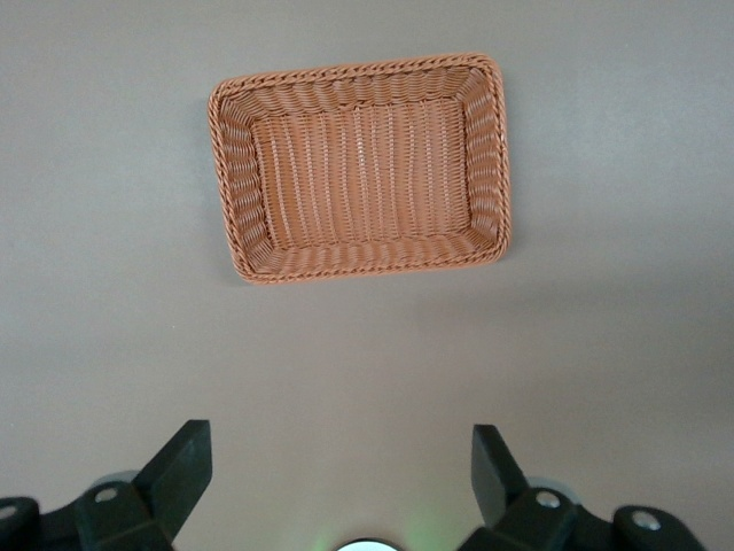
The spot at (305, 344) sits 0.636 meters from the camera.
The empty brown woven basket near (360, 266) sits 0.561 meters from the camera.
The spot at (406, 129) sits 0.578 meters from the camera.
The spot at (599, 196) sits 0.590 meters from the camera.
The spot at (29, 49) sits 0.564 meters from the camera.
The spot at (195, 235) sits 0.608 meters from the camera.
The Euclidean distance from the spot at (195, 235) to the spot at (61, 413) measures 0.348 meters.
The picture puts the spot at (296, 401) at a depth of 0.652 meters.
